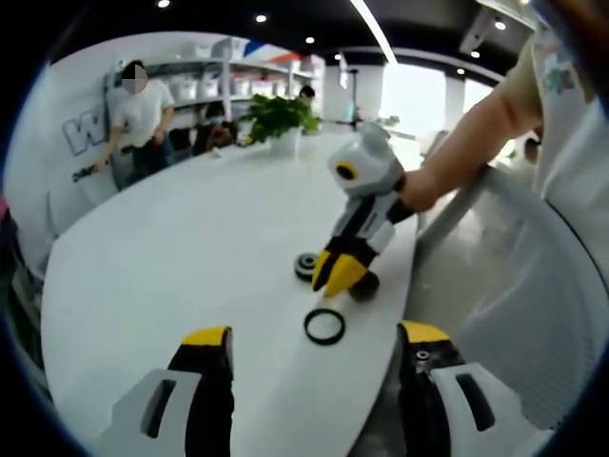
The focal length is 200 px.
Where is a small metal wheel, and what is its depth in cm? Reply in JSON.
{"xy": [305, 262], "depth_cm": 27.3}
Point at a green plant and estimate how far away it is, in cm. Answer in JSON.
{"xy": [278, 114], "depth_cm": 74.2}
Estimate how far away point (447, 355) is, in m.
0.064
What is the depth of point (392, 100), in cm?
382.2
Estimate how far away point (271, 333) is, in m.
0.203
